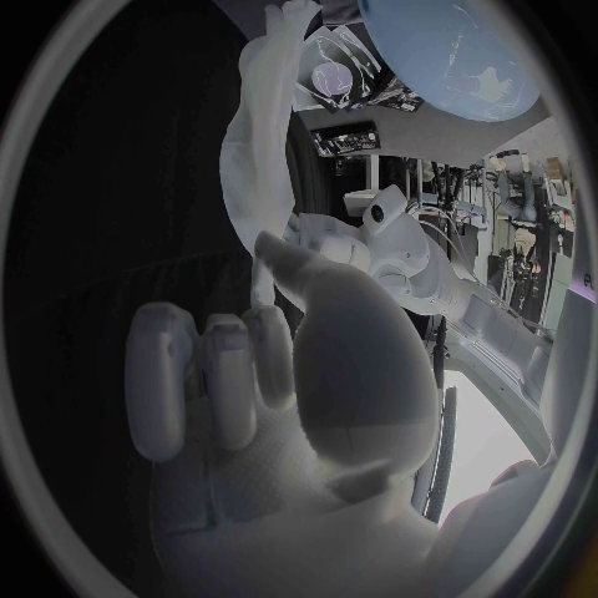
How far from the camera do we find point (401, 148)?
403 millimetres

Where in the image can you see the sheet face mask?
[253, 138]

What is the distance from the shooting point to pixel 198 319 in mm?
482

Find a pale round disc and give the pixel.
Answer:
(334, 81)

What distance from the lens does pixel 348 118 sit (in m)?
0.33

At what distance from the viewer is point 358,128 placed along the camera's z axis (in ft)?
1.15

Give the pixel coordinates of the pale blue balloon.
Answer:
(461, 51)
